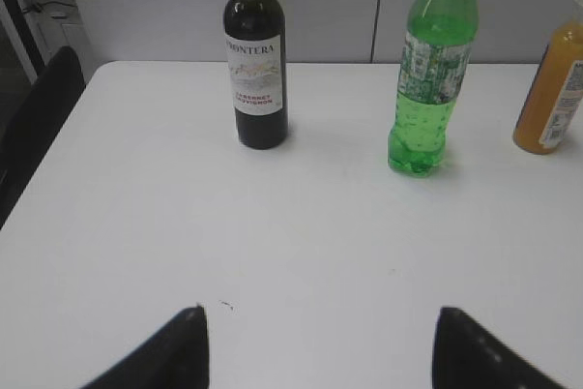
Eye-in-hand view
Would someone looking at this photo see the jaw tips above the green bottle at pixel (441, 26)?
No.

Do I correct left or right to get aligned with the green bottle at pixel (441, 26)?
Right.

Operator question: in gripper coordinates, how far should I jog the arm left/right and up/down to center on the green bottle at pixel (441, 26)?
10.4 cm right; 8.2 cm up.

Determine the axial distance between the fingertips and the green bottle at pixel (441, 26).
Approx. 32.9 cm.

